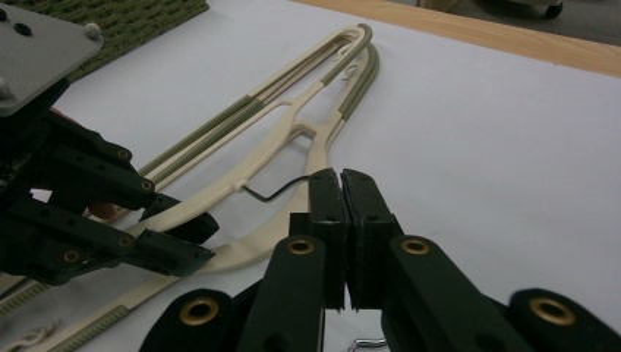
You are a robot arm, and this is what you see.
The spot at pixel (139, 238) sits 15.7 centimetres from the camera.
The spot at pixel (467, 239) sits 19.1 centimetres from the camera.
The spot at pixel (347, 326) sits 16.8 centimetres from the camera.
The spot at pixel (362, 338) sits 16.4 centimetres from the camera.
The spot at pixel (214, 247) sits 20.7 centimetres from the camera.
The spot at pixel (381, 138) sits 25.2 centimetres from the camera.
